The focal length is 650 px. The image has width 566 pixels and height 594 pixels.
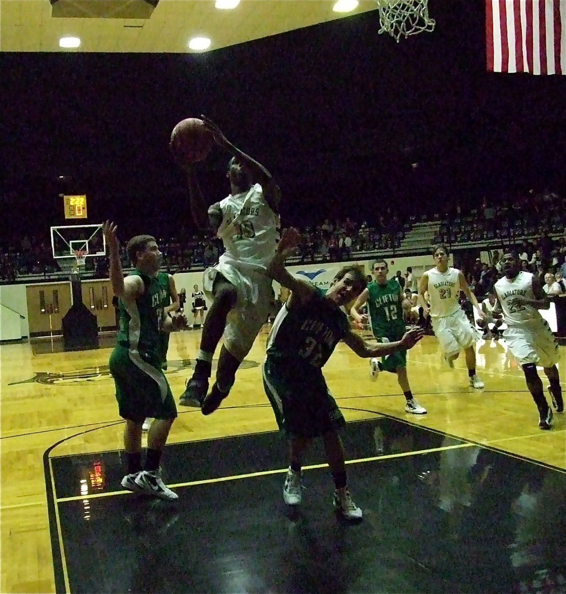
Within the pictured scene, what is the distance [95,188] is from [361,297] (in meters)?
16.2

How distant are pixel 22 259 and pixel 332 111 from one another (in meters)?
11.3

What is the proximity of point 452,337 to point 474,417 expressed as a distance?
1629mm

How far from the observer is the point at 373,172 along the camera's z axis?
22.1 meters

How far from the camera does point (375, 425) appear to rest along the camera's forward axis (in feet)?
19.4

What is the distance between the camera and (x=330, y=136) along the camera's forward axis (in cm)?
1998

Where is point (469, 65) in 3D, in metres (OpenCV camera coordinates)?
(4.01, -4.97, 14.02)

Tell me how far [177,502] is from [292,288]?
1594 mm

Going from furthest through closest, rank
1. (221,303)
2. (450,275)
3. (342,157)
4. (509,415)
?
(342,157) → (450,275) → (509,415) → (221,303)

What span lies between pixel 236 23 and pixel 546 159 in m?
12.4

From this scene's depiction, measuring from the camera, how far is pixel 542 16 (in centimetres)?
625

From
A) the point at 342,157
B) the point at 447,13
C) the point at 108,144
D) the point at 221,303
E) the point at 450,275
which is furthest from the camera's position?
the point at 342,157

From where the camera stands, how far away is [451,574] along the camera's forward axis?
112 inches

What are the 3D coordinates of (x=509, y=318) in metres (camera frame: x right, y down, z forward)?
(2.06, 0.20, 5.93)

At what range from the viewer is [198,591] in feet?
9.17

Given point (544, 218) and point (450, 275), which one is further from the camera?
point (544, 218)

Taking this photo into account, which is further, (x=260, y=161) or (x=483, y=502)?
(x=260, y=161)

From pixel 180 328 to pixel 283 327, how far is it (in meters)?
0.92

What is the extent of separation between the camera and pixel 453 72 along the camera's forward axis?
14258mm

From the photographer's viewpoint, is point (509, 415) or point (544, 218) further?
point (544, 218)

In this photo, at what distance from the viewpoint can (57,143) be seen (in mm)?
16125

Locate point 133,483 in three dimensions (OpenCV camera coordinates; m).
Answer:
(-0.93, 1.16, 4.07)

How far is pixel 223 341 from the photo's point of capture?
3639 millimetres
